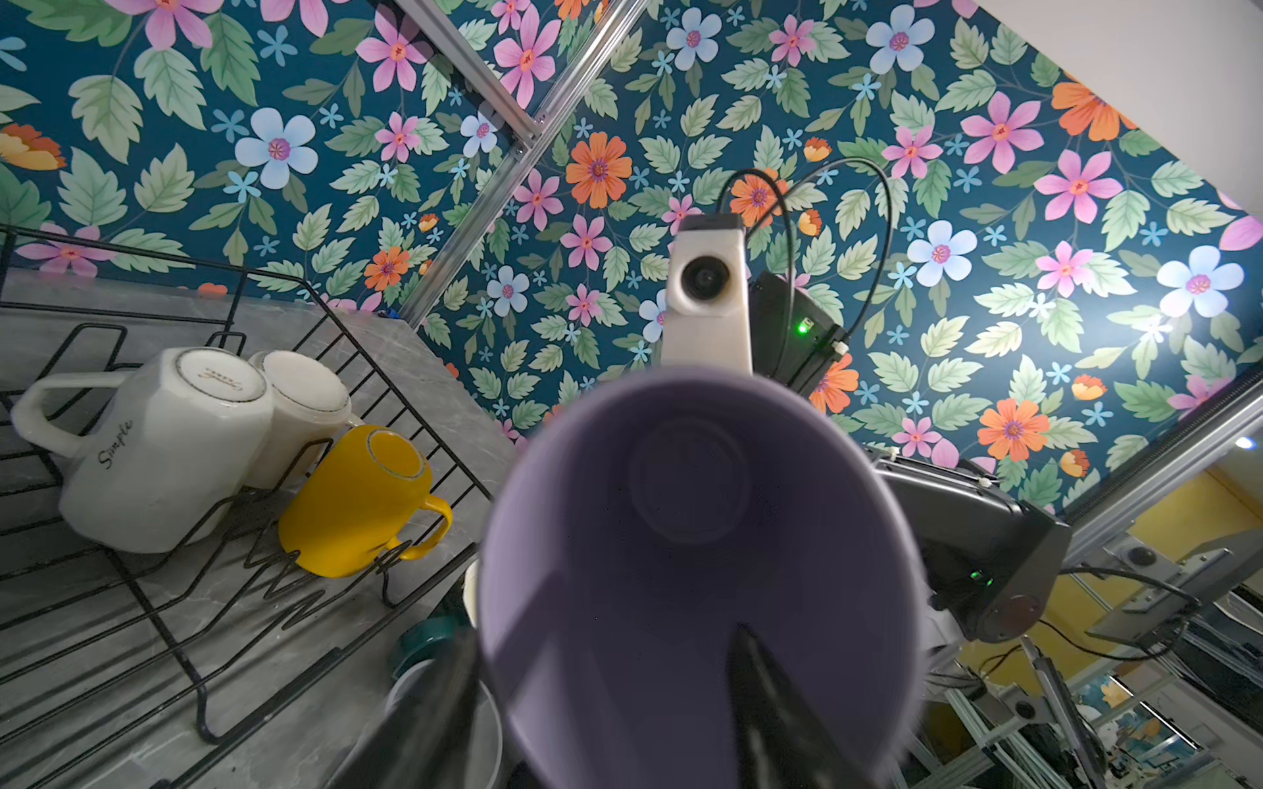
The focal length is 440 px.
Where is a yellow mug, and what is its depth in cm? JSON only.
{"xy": [348, 513], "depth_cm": 33.4}
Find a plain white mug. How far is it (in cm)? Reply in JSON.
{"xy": [168, 453], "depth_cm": 25.4}
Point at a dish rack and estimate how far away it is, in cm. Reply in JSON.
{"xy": [278, 598], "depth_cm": 34.5}
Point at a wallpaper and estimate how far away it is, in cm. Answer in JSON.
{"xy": [1063, 316], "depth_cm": 62.9}
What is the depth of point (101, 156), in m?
0.394
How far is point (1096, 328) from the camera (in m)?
0.621
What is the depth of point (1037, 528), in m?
0.340
